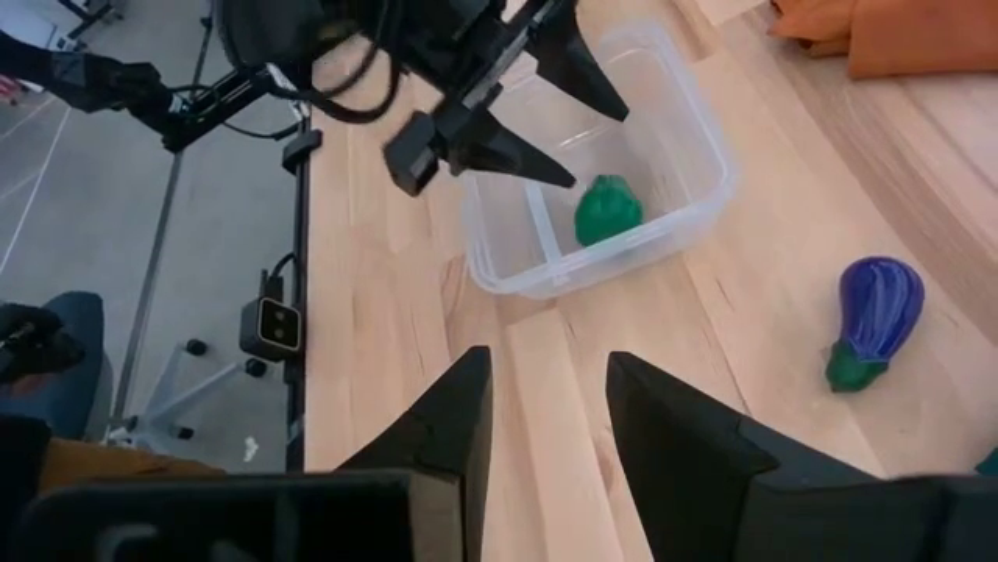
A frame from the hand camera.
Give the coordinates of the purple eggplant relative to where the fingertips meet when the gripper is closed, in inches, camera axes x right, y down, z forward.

(7.3, -0.7, 5.7)

